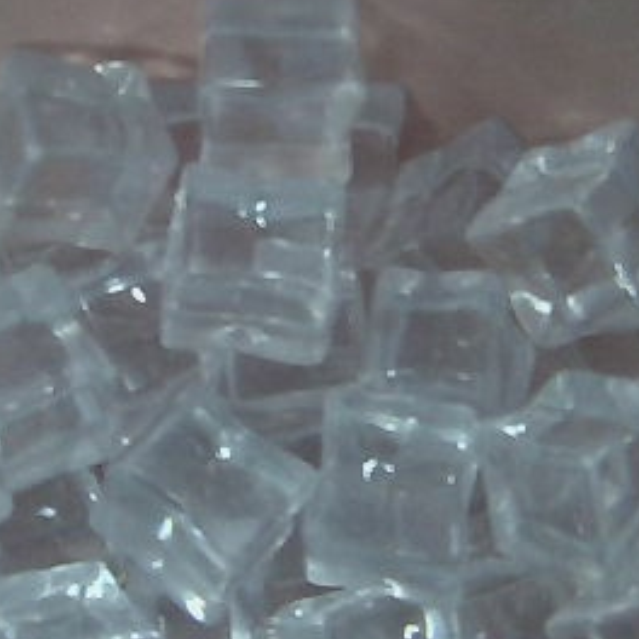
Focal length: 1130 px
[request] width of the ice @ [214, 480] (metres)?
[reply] 0.026
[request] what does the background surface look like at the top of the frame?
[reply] It's a plain, blurry brownish-pink surface.
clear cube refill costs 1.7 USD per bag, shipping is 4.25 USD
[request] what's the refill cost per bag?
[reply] 1.7 USD per bag
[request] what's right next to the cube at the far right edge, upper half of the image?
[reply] more clear cubes
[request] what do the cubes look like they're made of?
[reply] They look like clear plastic or acrylic, though they could be real ice.
